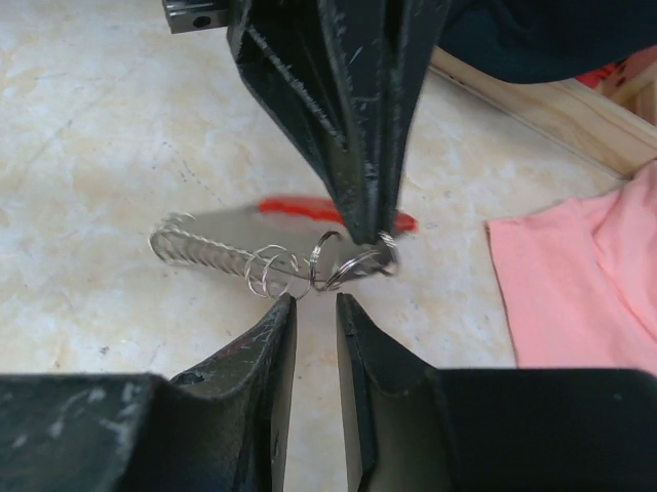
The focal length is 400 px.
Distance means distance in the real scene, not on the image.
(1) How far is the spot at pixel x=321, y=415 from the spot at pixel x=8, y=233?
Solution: 8.0 inches
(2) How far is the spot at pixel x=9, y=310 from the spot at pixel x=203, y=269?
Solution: 3.9 inches
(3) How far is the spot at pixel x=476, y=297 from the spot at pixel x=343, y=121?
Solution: 8.4 inches
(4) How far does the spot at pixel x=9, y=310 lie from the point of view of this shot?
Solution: 8.1 inches
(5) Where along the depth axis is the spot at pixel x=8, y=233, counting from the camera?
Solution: 8.7 inches
